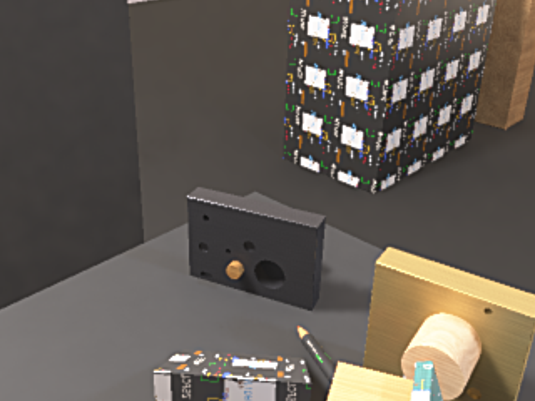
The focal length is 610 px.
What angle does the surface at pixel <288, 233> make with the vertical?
about 0 degrees
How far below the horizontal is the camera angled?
about 28 degrees
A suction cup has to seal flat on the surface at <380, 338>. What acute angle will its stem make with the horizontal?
about 0 degrees
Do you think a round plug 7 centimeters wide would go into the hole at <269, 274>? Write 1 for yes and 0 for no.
0
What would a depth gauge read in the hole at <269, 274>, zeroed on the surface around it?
about 2 centimeters
